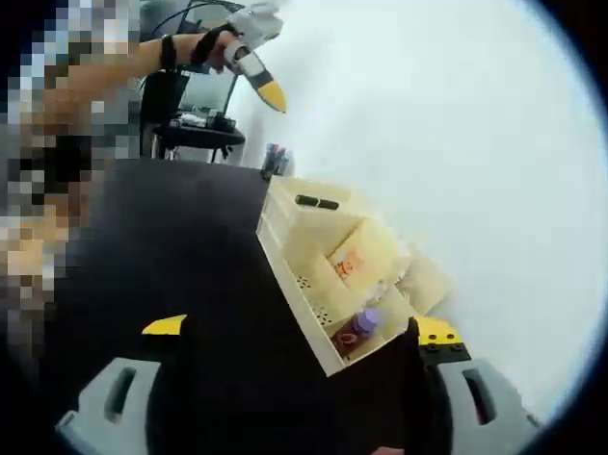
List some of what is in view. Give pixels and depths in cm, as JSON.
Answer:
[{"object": "purple-capped bottle", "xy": [357, 328], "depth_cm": 23.4}, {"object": "organizer", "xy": [285, 261], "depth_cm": 34.7}, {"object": "black tube", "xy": [316, 202], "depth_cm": 39.9}]

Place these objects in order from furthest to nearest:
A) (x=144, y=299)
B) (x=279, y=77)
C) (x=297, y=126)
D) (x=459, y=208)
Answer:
(x=279, y=77), (x=297, y=126), (x=459, y=208), (x=144, y=299)

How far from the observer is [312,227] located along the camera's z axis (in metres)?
0.34

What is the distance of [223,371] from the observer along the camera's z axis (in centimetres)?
19.7

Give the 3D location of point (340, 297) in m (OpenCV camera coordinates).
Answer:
(0.061, 0.117, 0.323)

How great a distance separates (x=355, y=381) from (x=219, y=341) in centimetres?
21.0

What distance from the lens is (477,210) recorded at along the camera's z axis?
26.9 cm

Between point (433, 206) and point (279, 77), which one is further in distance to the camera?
point (279, 77)

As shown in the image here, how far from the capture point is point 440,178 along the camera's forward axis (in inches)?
13.02

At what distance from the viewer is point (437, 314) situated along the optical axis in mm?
326

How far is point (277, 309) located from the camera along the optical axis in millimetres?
319

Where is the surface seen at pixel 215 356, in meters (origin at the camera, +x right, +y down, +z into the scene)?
(-0.116, 0.169, 0.210)

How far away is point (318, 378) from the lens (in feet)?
0.77

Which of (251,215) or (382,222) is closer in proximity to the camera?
(382,222)

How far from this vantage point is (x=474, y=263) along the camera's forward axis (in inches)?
10.73

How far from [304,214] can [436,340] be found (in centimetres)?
26.1

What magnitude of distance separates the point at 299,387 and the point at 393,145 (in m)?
0.51

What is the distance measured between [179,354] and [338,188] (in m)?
0.47
